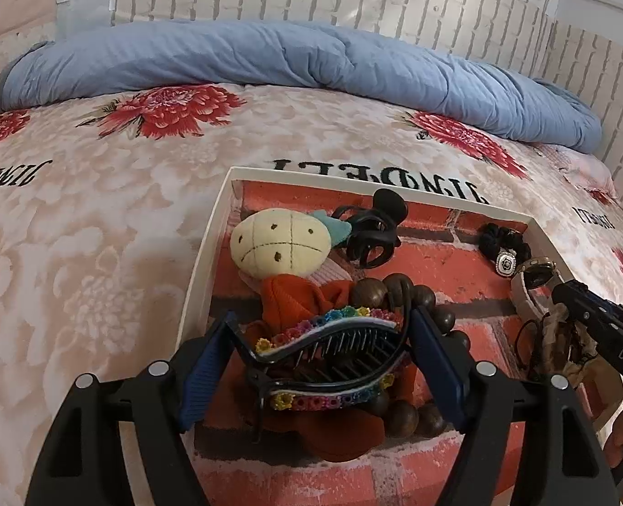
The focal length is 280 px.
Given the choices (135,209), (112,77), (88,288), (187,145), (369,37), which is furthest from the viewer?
(369,37)

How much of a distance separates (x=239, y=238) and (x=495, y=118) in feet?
2.429

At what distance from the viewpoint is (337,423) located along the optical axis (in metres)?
0.098

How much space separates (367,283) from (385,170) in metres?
0.209

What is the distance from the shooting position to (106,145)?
0.884ft

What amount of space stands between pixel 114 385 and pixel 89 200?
21.4 cm

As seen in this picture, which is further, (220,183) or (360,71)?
(360,71)

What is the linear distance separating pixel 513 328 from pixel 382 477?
0.507ft

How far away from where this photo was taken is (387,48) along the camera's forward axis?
528mm

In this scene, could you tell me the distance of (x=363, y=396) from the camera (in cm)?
9.9

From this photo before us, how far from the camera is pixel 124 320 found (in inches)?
5.36

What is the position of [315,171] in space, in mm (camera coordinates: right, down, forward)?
(3, -84, 281)

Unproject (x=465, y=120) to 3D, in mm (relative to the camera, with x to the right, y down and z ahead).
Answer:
(386, -331, 571)

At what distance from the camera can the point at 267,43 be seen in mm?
446

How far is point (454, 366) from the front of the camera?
0.072 m

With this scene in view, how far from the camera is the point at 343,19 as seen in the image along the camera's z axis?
712 mm

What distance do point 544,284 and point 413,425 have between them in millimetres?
195

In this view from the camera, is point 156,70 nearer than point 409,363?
No

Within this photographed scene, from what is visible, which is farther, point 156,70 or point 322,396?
point 156,70

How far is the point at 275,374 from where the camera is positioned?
3.93 inches

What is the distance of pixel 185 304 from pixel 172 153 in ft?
0.735

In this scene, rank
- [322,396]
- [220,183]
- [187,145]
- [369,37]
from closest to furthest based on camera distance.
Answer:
[322,396] → [220,183] → [187,145] → [369,37]

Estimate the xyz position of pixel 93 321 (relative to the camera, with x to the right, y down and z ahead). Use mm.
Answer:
(-132, 43, 129)
